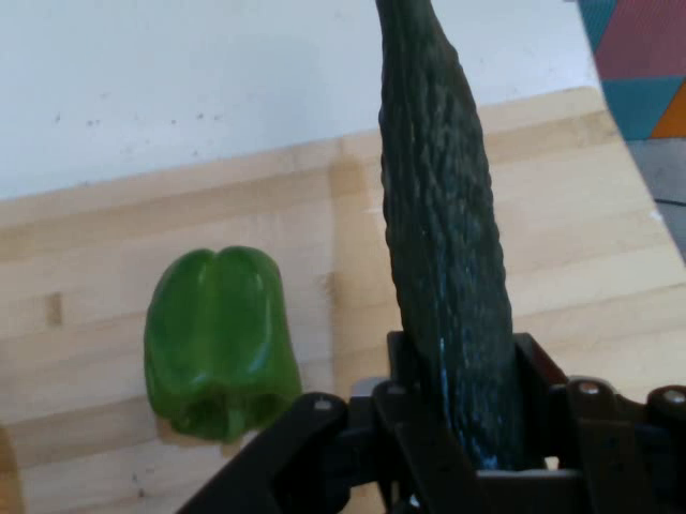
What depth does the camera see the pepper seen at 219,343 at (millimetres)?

280 millimetres

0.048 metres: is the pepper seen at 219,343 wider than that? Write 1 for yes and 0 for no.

1

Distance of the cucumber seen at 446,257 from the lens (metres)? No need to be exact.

0.16 metres

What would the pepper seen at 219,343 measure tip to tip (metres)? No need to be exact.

0.09 metres

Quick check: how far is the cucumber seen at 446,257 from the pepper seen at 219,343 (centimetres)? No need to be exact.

15 centimetres

